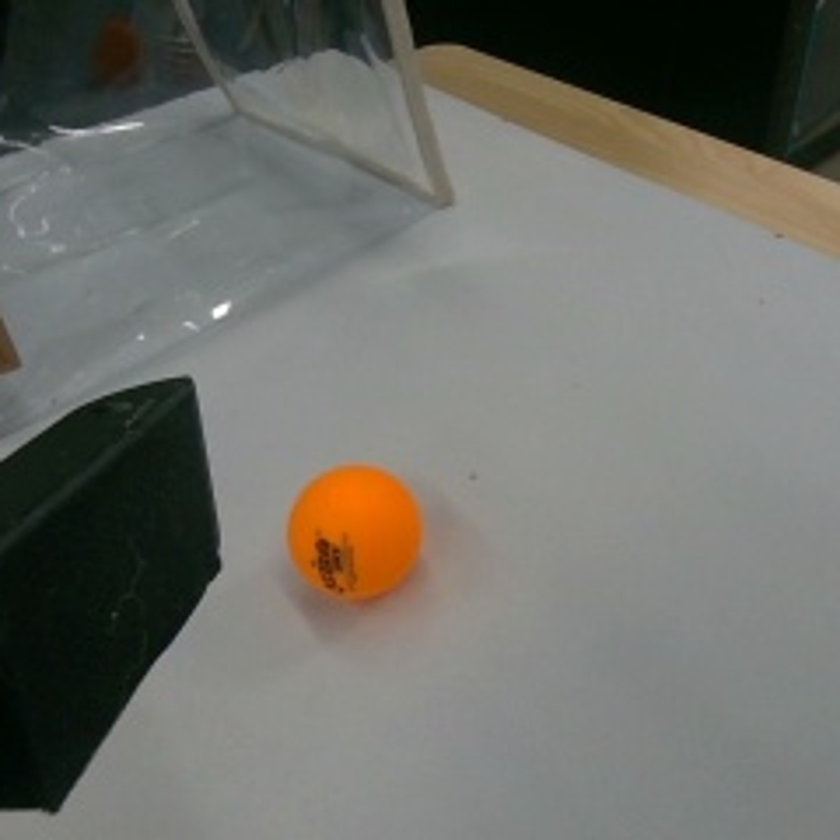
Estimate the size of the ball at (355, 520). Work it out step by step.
Actual span ≈ 3.8 cm
Edge pixels: (355, 467), (355, 600)
Span in pixels = 600 − 467 = 133 px
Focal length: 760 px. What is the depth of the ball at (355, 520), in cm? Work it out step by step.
Depth = focal length × actual span / span in pixels = 760 × 3.8 / 133 = 21.7 cm
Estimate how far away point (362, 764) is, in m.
0.202
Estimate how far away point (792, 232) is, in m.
0.408
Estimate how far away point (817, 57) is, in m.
1.540
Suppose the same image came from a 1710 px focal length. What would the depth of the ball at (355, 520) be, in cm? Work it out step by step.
Depth = focal length × actual span / span in pixels = 1710 × 3.8 / 133 = 48.9 cm
